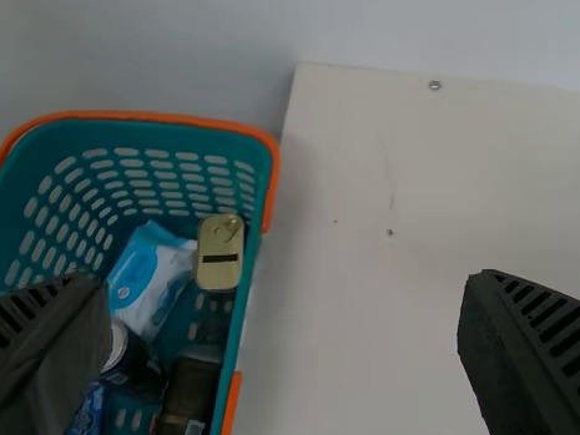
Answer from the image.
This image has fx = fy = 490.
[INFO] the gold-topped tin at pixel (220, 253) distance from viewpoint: 58.4 cm
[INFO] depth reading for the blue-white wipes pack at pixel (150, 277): 56.4 cm
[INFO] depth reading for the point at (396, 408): 40.5 cm
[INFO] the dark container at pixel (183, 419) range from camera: 47.3 cm
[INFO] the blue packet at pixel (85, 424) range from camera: 51.5 cm
